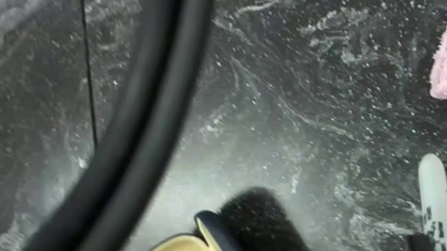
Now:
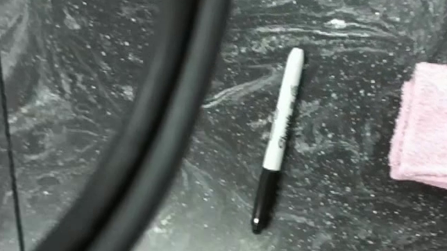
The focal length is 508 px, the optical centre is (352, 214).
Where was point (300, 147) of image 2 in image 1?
[346, 57]
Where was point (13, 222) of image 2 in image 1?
[88, 109]
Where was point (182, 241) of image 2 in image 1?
[231, 142]
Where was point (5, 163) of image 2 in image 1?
[82, 51]
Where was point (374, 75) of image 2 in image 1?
out of view
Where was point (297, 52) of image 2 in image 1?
out of view
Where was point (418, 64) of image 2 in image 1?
out of view
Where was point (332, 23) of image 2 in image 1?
out of view
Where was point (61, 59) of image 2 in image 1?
out of view
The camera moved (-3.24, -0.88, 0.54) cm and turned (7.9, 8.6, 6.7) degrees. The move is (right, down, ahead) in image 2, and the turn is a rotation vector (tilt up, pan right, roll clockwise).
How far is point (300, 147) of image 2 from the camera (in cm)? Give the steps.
In image 1: (346, 57)
Lens distortion: small
Without the rotation = (346, 57) rotated by (-7.9, -8.6, -6.7) degrees = (256, 135)
Parallax in x = 256 - 300 = -44 px
Pixels from centre = 256 - 352 = -96 px
Depth = (focal length × move right - pixels from centre × move ahead) / parallax = (508 × (-3.24) - (-96) × 0.54) / (-44) = (-1645.92 - (-51.84)) / (-44) = -1594.08 / (-44) = 36.2 cm
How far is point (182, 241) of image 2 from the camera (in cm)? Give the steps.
In image 1: (231, 142)
Lens distortion: small
Without the rotation = (231, 142) rotated by (-7.9, -8.6, -6.7) degrees = (144, 230)
Parallax in x = 144 - 182 = -38 px
Pixels from centre = 144 - 352 = -208 px
Depth = (focal length × move right - pixels from centre × move ahead) / parallax = (508 × (-3.24) - (-208) × 0.54) / (-38) = (-1645.92 - (-112.32)) / (-38) = -1533.6 / (-38) = 40.4 cm
